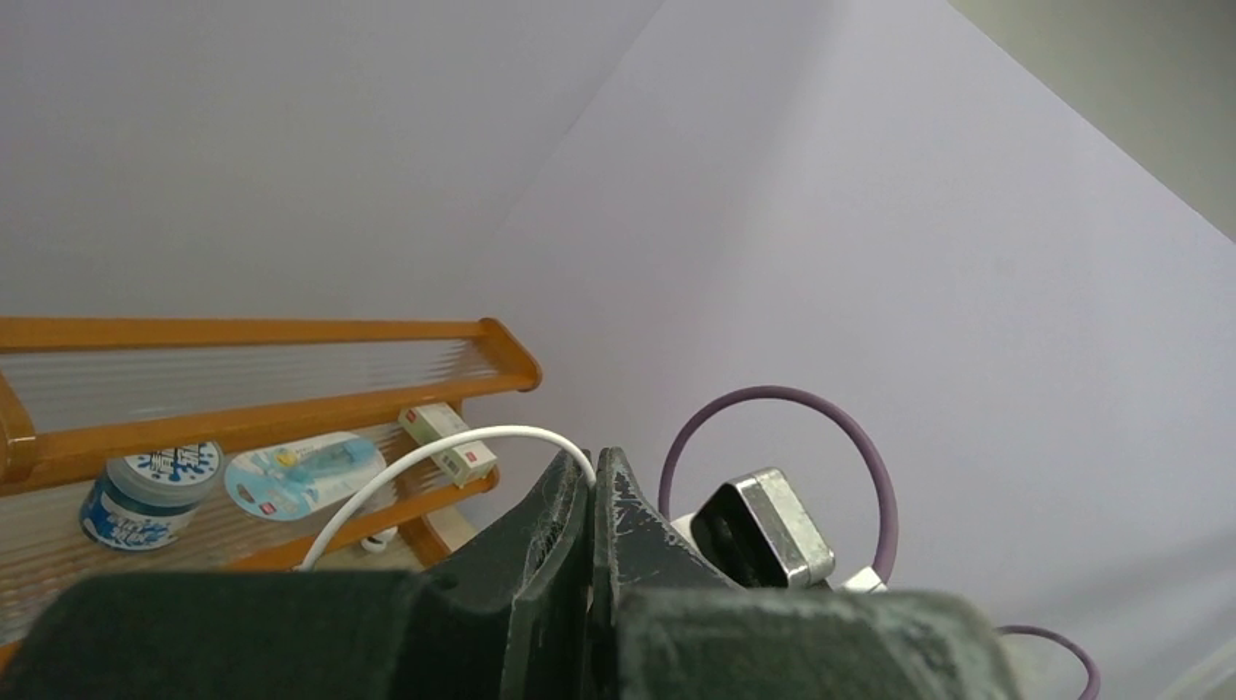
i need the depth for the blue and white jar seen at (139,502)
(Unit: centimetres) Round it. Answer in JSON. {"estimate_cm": 41}
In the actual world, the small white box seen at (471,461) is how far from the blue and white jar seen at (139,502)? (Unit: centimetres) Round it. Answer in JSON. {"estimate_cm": 34}
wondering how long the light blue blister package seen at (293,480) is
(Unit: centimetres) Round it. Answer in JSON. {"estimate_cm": 15}
